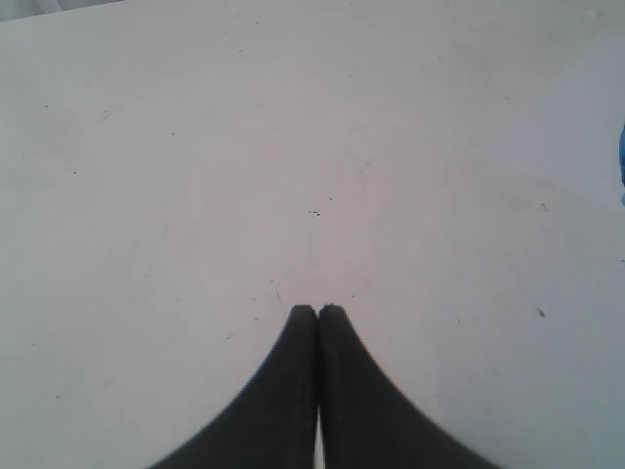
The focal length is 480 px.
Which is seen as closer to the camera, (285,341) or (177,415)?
(285,341)

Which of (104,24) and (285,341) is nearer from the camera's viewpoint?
(285,341)

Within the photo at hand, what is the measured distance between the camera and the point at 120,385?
10.32 inches

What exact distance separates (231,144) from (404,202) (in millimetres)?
158

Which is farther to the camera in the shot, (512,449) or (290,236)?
(290,236)

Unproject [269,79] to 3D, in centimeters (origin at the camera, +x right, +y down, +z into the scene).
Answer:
(-4.1, -12.9, 46.7)

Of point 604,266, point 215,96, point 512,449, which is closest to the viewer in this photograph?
point 512,449

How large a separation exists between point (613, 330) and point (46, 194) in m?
0.40

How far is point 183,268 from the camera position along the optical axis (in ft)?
1.03

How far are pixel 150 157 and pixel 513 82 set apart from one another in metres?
0.31

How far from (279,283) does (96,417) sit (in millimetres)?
119

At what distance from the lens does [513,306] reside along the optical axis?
0.848 feet

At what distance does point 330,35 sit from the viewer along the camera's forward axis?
516mm

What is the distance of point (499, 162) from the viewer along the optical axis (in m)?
0.34

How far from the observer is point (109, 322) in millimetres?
292

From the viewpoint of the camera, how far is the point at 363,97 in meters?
0.42

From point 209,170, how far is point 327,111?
0.372ft

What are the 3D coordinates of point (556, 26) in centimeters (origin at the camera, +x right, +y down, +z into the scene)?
(22.9, -17.4, 45.4)

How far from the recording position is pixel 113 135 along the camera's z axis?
438 millimetres

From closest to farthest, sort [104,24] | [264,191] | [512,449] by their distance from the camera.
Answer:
[512,449], [264,191], [104,24]

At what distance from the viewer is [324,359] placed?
0.296 ft

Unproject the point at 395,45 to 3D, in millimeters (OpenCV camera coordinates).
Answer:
(84, -165, 478)

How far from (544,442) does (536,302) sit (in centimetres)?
7.2
